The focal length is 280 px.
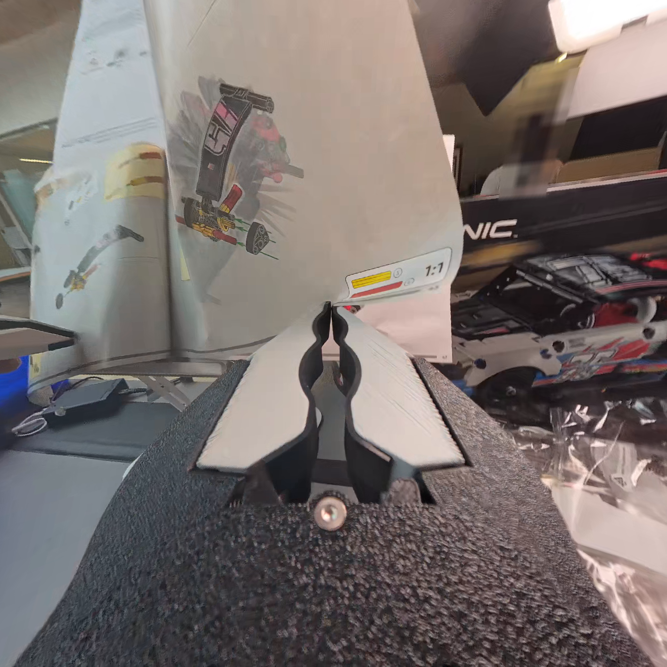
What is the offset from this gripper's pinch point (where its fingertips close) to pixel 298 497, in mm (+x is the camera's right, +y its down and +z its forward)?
(-36, 184, 137)

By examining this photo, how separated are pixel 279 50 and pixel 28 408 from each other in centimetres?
75.3

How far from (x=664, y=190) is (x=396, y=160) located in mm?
234

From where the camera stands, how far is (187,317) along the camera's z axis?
24.3 cm

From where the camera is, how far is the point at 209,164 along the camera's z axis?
0.138 meters

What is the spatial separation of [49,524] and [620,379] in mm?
610

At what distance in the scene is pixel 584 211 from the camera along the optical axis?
0.222 metres

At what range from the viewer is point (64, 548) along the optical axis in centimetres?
28.3

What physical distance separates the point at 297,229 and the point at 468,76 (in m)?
0.279

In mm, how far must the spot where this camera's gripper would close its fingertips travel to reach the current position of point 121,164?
248

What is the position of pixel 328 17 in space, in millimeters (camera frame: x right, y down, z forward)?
(-2, -116, 102)

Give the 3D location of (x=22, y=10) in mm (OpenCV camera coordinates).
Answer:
(-3496, -3625, 3145)

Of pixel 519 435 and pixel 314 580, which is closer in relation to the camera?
pixel 314 580

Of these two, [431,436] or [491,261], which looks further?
[491,261]

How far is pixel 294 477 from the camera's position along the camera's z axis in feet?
0.241

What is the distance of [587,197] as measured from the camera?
0.218 meters

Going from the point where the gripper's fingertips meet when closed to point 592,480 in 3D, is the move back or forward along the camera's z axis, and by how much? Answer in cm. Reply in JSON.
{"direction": "forward", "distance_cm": 7.9}

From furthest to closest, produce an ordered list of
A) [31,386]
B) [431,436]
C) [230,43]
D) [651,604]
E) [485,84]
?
[485,84] > [31,386] > [651,604] > [230,43] > [431,436]

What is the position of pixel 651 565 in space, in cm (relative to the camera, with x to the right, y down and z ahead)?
(21.1, 15.4, 18.6)

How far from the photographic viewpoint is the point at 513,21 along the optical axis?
0.239 meters

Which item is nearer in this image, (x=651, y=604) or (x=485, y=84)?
(x=651, y=604)

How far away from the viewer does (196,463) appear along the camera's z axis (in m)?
0.064

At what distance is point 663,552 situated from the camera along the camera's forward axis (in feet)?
0.623

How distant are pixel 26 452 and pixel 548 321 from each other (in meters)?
0.713

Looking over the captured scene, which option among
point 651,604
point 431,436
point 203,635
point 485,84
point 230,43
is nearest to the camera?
point 203,635

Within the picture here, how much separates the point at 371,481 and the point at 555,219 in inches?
10.53

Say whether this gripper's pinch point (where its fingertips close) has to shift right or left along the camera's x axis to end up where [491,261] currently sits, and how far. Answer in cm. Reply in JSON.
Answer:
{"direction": "right", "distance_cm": 14.7}
